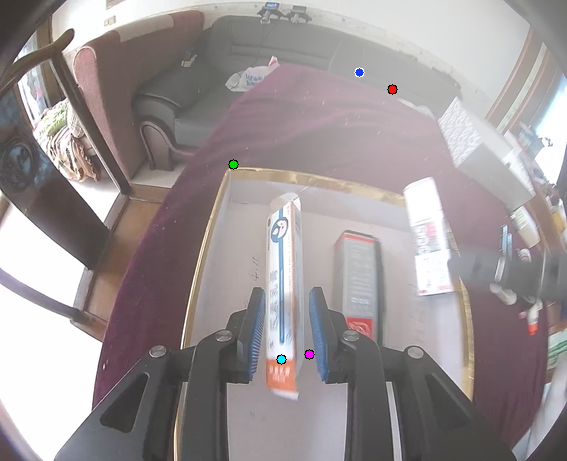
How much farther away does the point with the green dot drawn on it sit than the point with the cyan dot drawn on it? 11 centimeters
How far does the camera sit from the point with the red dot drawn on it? 97 centimeters
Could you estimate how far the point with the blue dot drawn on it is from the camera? 93 centimeters
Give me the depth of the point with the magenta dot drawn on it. 14 centimeters
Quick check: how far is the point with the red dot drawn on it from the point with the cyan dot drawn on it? 147 centimeters
